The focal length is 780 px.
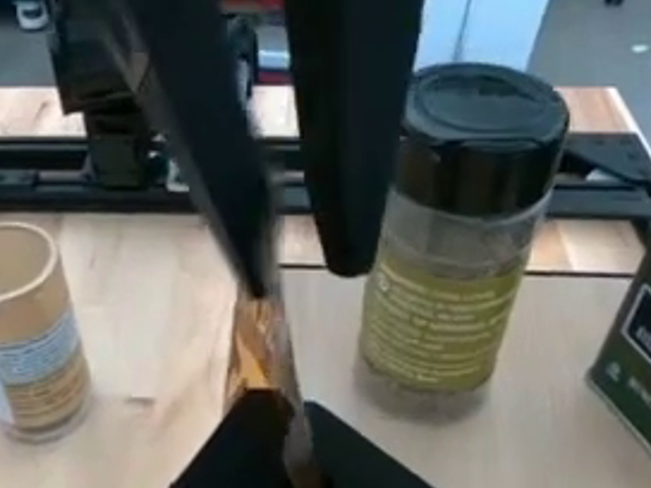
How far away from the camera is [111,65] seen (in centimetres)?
48.0

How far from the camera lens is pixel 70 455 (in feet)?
1.318

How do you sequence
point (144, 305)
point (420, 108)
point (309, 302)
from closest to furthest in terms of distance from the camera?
point (420, 108) → point (309, 302) → point (144, 305)

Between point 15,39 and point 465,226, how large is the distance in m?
2.377

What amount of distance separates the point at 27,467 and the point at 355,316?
0.219m

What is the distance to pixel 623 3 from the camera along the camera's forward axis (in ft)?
8.627

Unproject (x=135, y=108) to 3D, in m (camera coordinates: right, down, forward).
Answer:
(-0.131, -0.092, 0.524)

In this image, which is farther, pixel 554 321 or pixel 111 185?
pixel 111 185

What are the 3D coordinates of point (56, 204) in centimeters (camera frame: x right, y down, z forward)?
(-20.0, -3.0, 55.5)

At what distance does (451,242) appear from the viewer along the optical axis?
208 mm

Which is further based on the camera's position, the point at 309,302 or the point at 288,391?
the point at 309,302

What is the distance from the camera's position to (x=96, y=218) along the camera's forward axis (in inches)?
21.94

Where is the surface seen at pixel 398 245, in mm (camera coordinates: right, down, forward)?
(19, 1, 216)

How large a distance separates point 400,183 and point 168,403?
0.896 feet

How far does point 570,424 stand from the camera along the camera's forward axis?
0.260 metres

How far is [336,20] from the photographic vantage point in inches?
4.11

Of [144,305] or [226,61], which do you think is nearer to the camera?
[226,61]

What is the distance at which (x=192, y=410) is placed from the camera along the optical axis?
430 millimetres

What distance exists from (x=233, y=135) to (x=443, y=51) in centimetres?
179.3

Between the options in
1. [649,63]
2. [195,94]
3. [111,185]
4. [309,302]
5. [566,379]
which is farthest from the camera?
[649,63]

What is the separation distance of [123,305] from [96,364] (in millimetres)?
52

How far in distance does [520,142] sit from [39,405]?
294mm

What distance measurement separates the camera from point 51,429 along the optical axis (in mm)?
404
